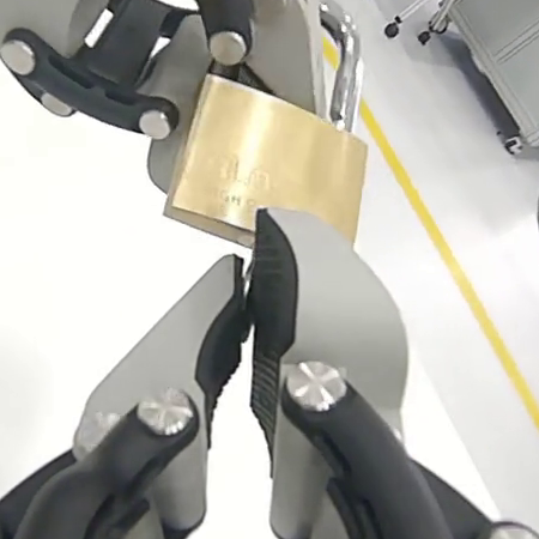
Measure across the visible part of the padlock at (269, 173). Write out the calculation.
Actual size ≈ 4.4 cm
Endpoints: (185, 144), (360, 206)
Size in pixels = sqrt((360 - 185)^2 + (206 - 144)^2) = 186 px
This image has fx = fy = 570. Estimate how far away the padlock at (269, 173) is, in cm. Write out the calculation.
Depth = focal length * actual size / size in pixels = 570 * 4.4 / 186 = 13.5 cm
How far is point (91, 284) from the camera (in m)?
0.34
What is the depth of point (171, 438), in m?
0.08
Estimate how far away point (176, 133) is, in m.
0.14
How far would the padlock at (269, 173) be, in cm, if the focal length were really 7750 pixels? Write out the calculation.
Depth = focal length * actual size / size in pixels = 7750 * 4.4 / 186 = 183.3 cm
